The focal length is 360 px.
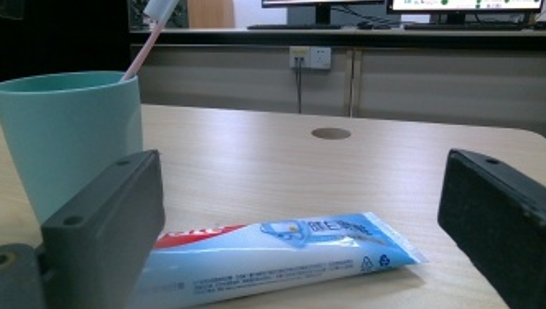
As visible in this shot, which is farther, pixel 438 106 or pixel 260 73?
pixel 260 73

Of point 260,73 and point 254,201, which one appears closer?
point 254,201

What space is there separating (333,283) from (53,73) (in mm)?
1459

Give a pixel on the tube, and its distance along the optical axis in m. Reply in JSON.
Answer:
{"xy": [277, 255], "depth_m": 0.185}

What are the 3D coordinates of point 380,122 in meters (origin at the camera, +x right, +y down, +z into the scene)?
(0.148, -0.044, 0.492)

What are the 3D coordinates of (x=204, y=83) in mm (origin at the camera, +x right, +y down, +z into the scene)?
(-308, -324, 1605)

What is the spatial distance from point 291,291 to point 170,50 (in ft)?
5.183

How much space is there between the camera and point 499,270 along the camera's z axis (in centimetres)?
7.6

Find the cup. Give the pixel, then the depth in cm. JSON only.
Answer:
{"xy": [64, 133], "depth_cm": 20.5}

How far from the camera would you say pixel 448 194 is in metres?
0.094

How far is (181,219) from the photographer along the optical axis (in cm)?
26.1

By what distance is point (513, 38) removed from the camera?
3.059 feet

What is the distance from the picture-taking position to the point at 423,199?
287mm

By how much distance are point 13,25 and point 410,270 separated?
1519mm

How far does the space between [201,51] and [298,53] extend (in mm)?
437

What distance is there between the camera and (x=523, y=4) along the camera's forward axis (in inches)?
54.10

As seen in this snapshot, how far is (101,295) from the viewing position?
6.5 centimetres

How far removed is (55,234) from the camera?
0.061 metres

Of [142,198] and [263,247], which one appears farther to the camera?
[263,247]
